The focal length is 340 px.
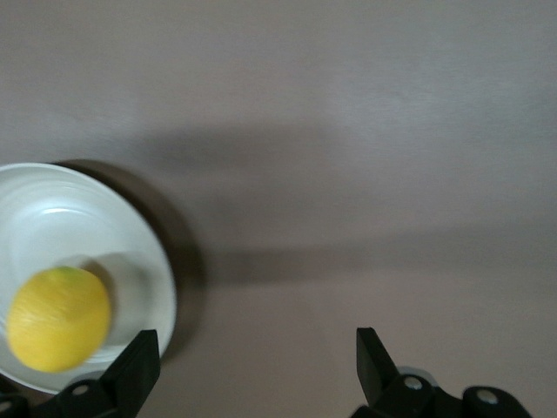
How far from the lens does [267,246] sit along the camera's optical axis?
267mm

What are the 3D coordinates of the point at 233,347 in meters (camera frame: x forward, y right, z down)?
(0.290, -0.041, 0.118)

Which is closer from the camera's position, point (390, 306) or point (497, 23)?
point (497, 23)

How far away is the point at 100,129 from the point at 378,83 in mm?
210

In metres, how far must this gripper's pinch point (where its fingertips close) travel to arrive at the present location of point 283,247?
0.107

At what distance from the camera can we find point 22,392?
32.0 centimetres

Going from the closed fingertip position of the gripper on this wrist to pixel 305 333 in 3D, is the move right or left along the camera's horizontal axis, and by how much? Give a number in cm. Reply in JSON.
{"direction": "right", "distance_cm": 3.1}

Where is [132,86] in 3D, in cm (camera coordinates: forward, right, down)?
(25.0, -11.0, -9.2)

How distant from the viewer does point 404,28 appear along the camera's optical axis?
0.734 feet

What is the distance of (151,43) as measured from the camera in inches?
9.52

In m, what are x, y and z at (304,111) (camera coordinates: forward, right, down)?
(0.242, 0.017, -0.071)

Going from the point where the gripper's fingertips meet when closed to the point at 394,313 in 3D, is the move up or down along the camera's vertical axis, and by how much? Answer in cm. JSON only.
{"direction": "down", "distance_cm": 2.3}

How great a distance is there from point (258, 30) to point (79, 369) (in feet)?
1.053

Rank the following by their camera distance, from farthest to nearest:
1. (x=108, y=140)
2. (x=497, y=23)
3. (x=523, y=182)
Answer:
(x=108, y=140)
(x=523, y=182)
(x=497, y=23)

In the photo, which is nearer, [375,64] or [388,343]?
[375,64]

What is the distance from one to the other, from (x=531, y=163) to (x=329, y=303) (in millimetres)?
179

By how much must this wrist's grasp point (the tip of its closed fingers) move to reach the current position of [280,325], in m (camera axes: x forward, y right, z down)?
(0.117, 0.011, 0.036)

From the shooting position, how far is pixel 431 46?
0.224 metres

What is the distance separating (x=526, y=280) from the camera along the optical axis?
253mm

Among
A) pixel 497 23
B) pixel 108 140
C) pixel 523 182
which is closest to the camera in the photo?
pixel 497 23

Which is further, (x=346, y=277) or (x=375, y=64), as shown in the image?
(x=346, y=277)

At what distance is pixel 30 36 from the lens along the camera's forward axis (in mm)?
249

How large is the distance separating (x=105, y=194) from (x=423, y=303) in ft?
0.863

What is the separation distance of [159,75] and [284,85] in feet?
0.303

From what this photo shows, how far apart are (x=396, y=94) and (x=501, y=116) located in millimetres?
73

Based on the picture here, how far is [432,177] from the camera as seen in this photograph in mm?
243

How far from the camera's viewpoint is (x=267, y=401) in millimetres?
299
